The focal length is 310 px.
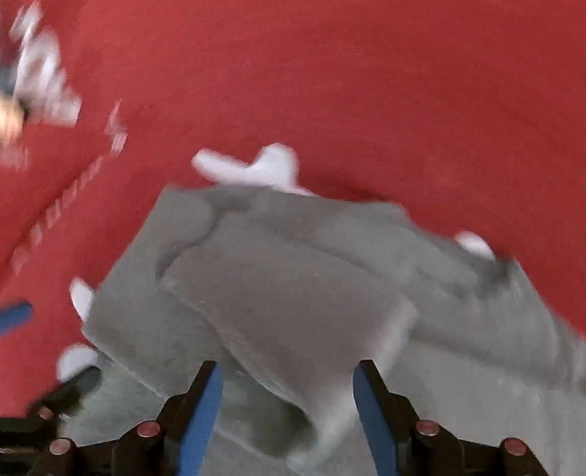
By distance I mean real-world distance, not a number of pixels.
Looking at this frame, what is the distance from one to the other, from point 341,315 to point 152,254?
148 mm

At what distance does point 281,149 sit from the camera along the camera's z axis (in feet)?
0.961

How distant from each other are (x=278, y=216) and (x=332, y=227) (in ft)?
0.142

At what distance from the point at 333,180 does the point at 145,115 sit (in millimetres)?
270

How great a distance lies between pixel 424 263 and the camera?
21.1cm

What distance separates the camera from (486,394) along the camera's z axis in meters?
0.172

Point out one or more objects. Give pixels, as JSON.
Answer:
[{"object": "red cloth", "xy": [371, 70]}]

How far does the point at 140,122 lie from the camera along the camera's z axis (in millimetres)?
351

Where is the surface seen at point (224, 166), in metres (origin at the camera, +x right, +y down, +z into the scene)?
(-0.065, -0.070, 0.290)

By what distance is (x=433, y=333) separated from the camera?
0.196 metres

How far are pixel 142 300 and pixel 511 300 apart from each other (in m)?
0.288

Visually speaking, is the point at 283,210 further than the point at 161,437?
Yes

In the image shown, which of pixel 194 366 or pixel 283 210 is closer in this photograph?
pixel 194 366

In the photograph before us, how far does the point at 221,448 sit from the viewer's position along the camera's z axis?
16.2 centimetres

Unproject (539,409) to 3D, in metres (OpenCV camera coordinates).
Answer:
(0.200, 0.125, 0.160)

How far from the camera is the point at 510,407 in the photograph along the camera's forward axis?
0.165 metres

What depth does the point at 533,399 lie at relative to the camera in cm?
16.5

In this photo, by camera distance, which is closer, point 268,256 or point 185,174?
point 268,256
